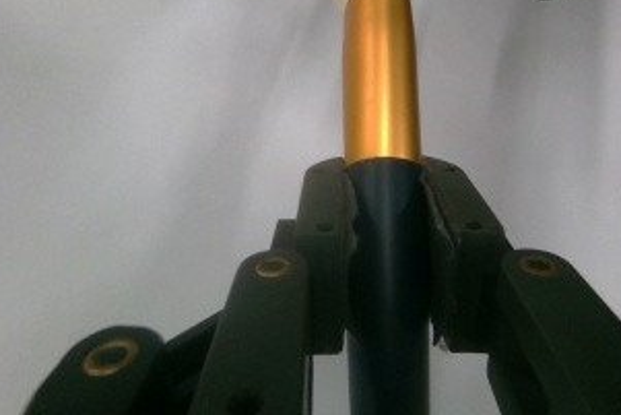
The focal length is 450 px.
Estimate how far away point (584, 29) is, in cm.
21.4
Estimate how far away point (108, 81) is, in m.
0.16
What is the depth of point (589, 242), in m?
0.17
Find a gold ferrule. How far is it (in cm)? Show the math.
Position in the image: (382, 120)
Opposite edges: (343, 72), (415, 70)
Span in the image = √((415 − 343)² + (72 − 70)²) = 72 px
True span ≈ 1.4 cm
Distance from the camera = focal length × true span ÷ span in the image = 450 × 1.4 ÷ 72 = 8.8 cm
